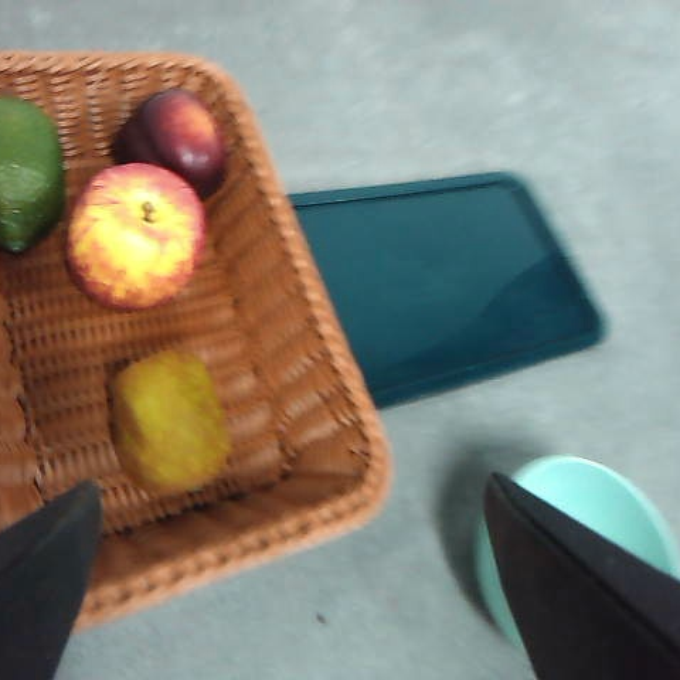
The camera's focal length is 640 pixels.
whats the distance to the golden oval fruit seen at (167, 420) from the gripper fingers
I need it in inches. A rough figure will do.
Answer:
The golden oval fruit seen at (167, 420) is 7 in away.
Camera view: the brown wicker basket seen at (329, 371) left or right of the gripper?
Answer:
The answer is right.
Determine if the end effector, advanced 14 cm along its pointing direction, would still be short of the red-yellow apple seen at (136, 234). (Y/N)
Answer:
Y
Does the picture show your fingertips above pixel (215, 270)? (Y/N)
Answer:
N.
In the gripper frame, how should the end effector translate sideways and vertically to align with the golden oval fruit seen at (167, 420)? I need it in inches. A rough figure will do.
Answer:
In the end effector's frame, pointing the fingers straight at the golden oval fruit seen at (167, 420) calls for a shift of 2 in left and 3 in down.
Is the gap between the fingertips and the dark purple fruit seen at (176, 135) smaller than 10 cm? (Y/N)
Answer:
N
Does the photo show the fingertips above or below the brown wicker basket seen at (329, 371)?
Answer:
In the photo, the fingertips are below the brown wicker basket seen at (329, 371).
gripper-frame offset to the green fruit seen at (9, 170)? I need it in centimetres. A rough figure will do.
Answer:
Move the gripper 14 cm left, 4 cm up and 23 cm forward.
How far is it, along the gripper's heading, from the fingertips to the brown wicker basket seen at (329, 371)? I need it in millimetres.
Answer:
Around 212 mm to go.
